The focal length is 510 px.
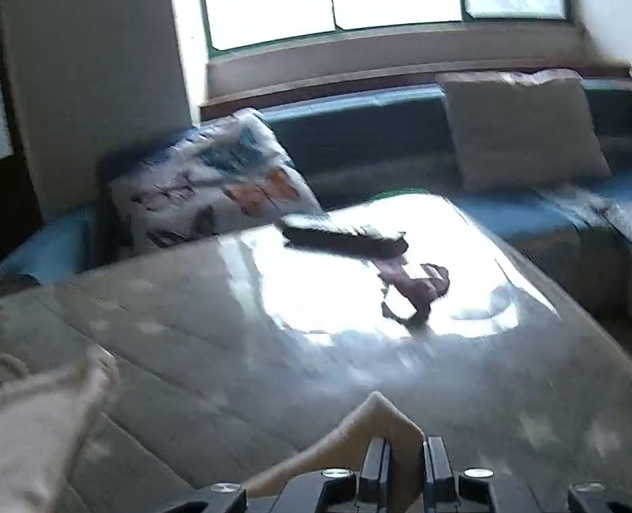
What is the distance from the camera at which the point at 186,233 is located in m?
1.563

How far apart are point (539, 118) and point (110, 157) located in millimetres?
1671

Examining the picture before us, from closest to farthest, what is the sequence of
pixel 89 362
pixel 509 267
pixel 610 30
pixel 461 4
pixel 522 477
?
pixel 522 477, pixel 89 362, pixel 509 267, pixel 610 30, pixel 461 4

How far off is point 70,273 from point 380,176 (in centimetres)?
116.5

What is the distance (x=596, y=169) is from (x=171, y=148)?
1.593 meters

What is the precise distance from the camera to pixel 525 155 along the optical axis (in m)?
1.766

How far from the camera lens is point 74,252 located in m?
1.587

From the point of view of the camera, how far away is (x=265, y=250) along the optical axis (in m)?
0.576

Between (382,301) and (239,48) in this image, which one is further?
(239,48)

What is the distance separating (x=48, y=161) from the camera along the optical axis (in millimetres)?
1988

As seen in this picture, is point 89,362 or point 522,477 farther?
point 89,362

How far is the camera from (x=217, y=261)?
22.50 inches

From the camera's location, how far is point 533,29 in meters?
2.456

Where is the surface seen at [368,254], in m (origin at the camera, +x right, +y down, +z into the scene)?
(0.052, -0.002, 0.508)

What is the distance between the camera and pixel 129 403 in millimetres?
340

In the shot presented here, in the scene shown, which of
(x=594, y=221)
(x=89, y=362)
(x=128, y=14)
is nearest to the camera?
(x=89, y=362)

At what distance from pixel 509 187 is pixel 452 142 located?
0.894 ft

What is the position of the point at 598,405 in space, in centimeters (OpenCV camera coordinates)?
(15.3, 8.0, 23.9)

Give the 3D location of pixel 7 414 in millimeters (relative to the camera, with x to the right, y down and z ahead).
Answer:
(-260, 115, 350)

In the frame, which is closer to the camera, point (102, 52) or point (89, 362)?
point (89, 362)

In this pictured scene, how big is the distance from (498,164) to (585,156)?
1.174 ft

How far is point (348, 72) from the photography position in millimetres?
2503

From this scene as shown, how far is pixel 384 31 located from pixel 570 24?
1097 millimetres
